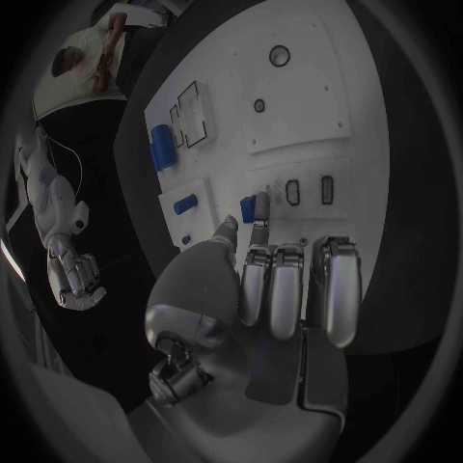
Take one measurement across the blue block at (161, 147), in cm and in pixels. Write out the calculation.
Actual size ~ 6.1 cm
Edges: (156, 127), (166, 167)
Size in the image = sqrt((166 - 156)**2 + (167 - 127)**2) = 41 px
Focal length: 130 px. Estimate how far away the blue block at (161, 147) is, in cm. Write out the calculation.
Depth = focal length * actual size / size in the image = 130 * 6.1 / 41 = 19.3 cm
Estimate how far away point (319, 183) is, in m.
0.113
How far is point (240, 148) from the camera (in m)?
0.151
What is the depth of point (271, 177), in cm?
13.9
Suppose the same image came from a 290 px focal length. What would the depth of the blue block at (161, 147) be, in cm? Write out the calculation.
Depth = focal length * actual size / size in the image = 290 * 6.1 / 41 = 43.1 cm
